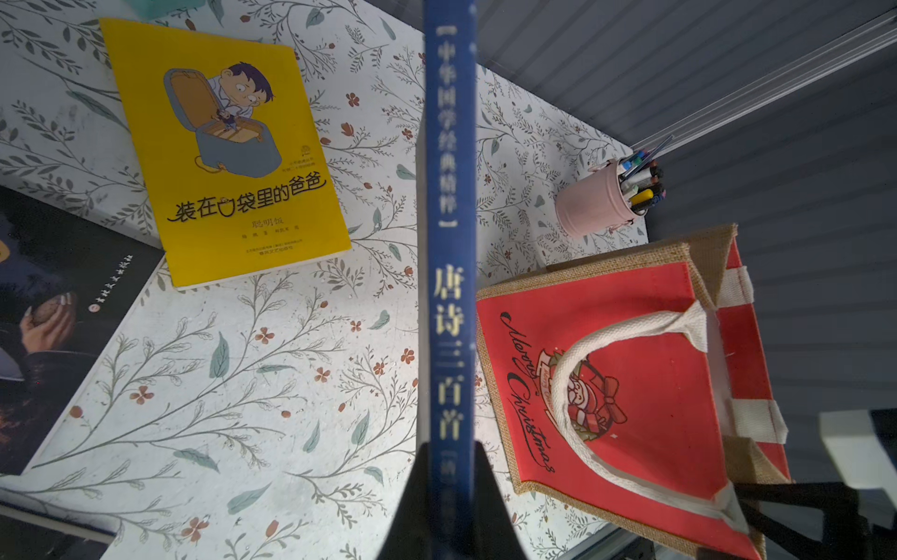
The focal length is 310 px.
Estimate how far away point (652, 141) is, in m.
0.76
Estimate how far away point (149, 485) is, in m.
0.23
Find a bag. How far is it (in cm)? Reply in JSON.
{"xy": [621, 351], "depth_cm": 27.1}
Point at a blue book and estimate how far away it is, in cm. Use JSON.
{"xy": [459, 353], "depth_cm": 6.0}
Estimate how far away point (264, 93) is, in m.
0.31
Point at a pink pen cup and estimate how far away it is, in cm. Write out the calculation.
Position in the image: (590, 205)
Edges: (557, 216), (621, 191)
Apparent span = √((621 - 557)² + (216 - 191)²) = 69 px
Physical span ≈ 10.8 cm
Depth = focal length × physical span / apparent span = 310 × 10.8 / 69 = 48.5 cm
